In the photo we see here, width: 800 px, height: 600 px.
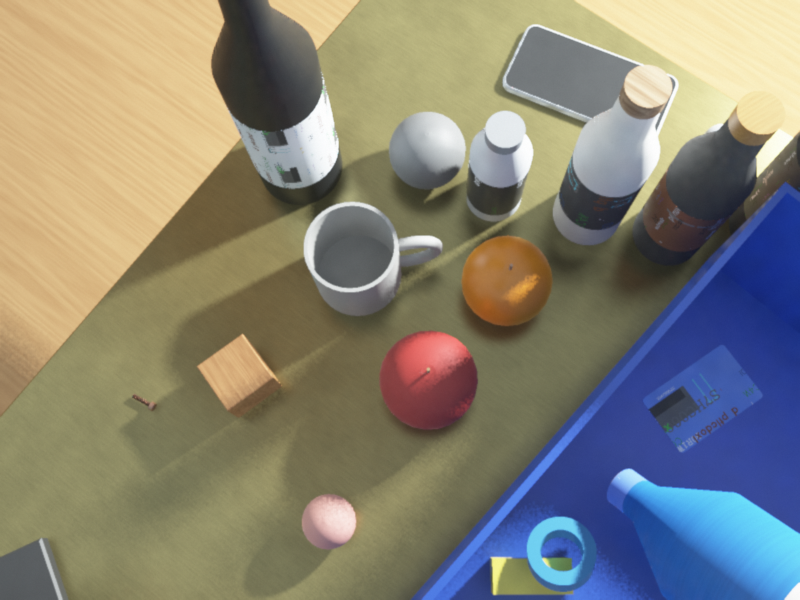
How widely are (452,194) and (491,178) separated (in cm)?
10.1

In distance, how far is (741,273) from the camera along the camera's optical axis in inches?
29.32

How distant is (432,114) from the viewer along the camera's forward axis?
755mm

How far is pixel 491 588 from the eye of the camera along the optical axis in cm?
70.1

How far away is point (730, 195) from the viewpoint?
2.061ft

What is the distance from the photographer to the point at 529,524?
71.9 cm

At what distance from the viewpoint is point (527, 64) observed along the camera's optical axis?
2.687 ft

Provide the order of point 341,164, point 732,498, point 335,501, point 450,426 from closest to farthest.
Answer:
point 732,498, point 335,501, point 450,426, point 341,164

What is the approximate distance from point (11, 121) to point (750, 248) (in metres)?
1.419

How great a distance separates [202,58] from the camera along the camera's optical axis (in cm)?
168.1

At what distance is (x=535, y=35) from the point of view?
0.826 m

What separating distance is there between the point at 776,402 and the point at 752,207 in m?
0.163

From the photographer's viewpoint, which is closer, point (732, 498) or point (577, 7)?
point (732, 498)

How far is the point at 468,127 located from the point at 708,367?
0.299m

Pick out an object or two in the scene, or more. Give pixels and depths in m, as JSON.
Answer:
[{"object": "ball", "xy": [427, 150], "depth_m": 0.740}, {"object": "mug", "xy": [360, 257], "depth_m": 0.781}]

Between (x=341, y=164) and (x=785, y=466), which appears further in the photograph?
(x=341, y=164)

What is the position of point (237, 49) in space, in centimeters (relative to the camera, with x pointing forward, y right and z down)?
(58.4, -10.7, -16.5)

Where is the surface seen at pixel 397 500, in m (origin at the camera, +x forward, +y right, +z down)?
(0.730, -0.002, 0.165)
